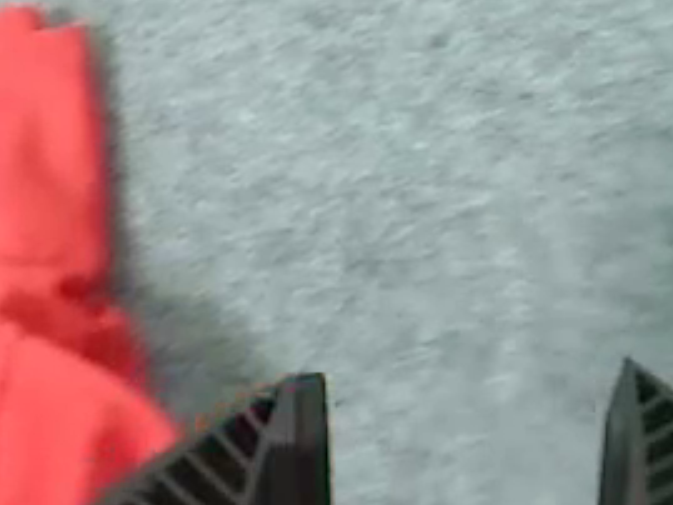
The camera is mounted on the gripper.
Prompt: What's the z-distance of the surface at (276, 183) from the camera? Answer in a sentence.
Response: The camera sees the surface at (276, 183) at a depth of 31.0 centimeters.

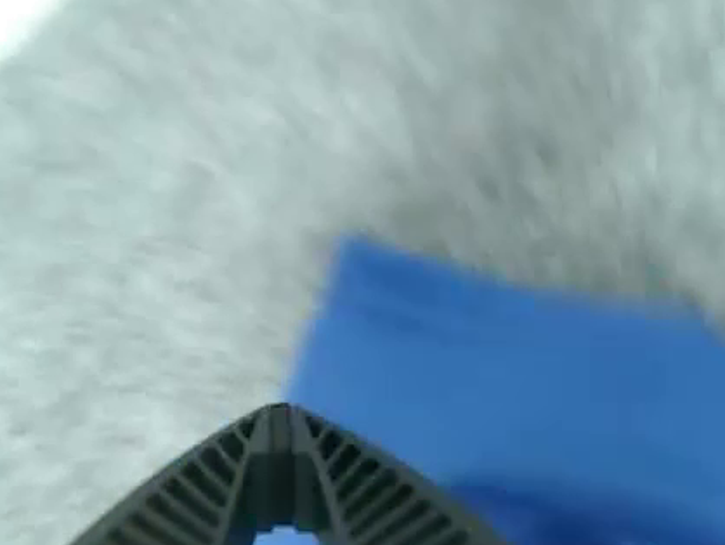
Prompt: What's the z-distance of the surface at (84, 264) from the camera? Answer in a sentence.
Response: The camera sees the surface at (84, 264) at a depth of 23.0 centimeters.

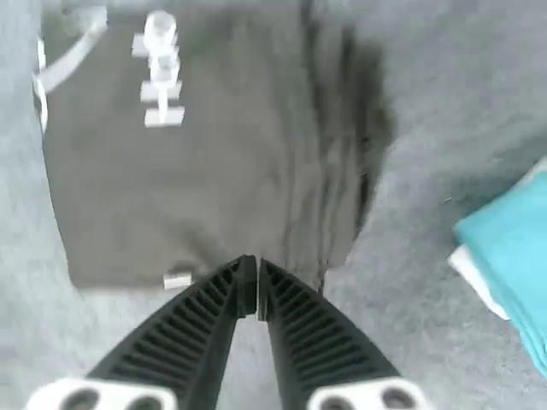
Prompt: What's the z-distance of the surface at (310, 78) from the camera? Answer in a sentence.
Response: The camera sees the surface at (310, 78) at a depth of 21.6 centimeters.

